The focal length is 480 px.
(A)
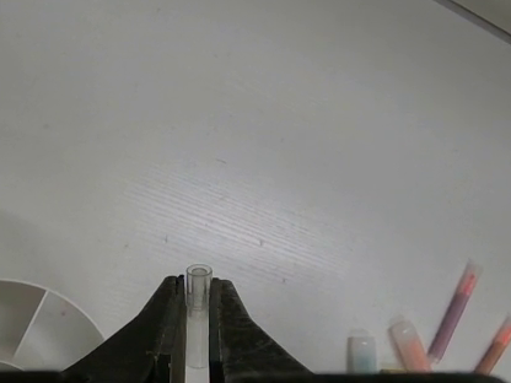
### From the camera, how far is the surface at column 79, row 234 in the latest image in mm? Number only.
373

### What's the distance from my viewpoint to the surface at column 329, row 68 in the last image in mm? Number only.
501

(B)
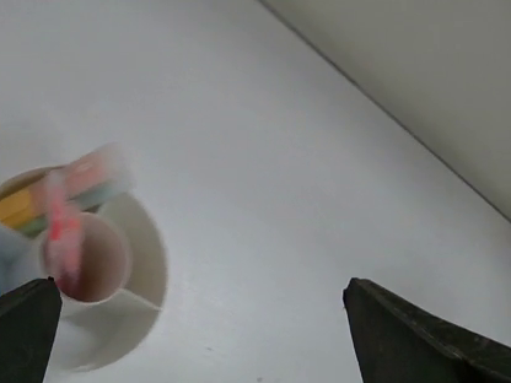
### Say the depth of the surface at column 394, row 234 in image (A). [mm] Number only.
496

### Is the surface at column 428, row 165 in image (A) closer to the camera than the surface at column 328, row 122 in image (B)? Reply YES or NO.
YES

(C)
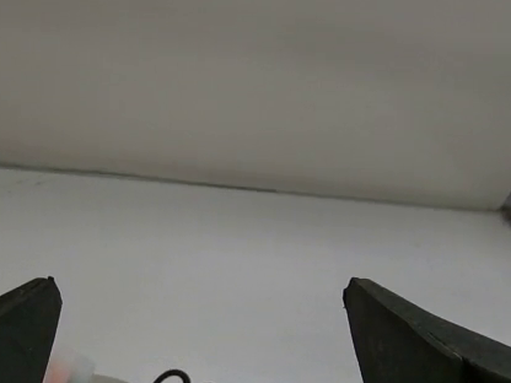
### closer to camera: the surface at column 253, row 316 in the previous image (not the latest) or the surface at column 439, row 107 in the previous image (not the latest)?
surface at column 253, row 316 in the previous image (not the latest)

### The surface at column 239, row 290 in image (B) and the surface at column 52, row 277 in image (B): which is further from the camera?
surface at column 239, row 290 in image (B)

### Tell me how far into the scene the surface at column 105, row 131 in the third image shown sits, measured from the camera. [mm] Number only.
737

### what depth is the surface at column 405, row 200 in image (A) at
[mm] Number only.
510

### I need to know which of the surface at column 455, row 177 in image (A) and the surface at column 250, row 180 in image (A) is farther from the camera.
surface at column 455, row 177 in image (A)

